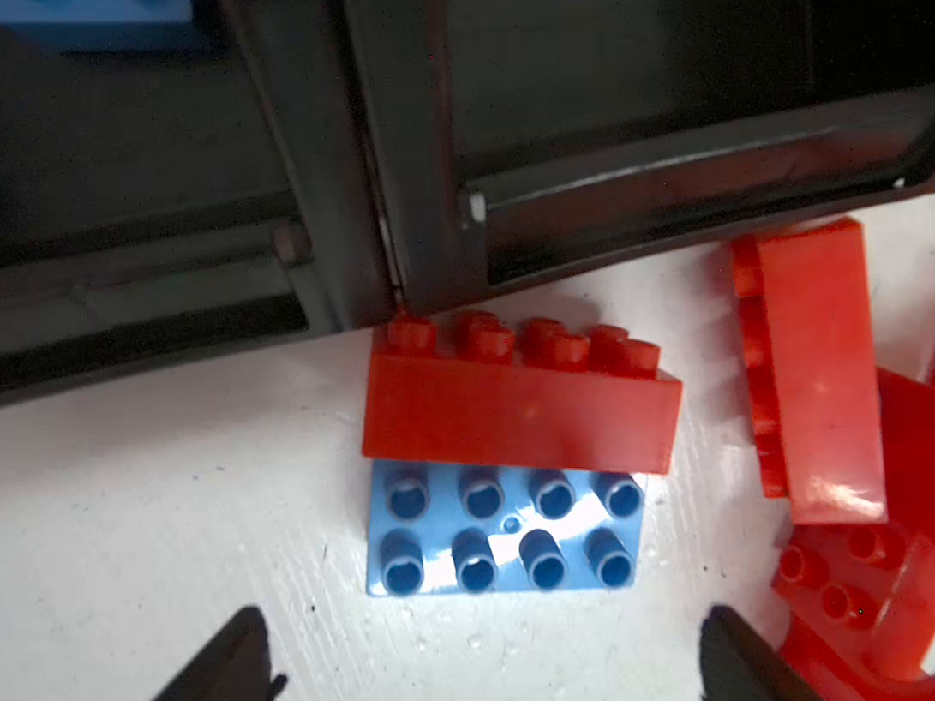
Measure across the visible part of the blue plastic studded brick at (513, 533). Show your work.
Actual size ~ 6.2 cm
Edge pixels: (369, 527), (638, 540)
Size in pixels = sqrt((638 - 369)**2 + (540 - 527)**2) = 269 px
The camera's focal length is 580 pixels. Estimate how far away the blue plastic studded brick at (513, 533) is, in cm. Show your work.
Depth = focal length * actual size / size in pixels = 580 * 6.2 / 269 = 13.4 cm
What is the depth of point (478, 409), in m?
0.11
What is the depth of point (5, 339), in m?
0.09
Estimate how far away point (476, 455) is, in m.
0.11
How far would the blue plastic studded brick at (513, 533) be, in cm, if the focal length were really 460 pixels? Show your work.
Depth = focal length * actual size / size in pixels = 460 * 6.2 / 269 = 10.6 cm
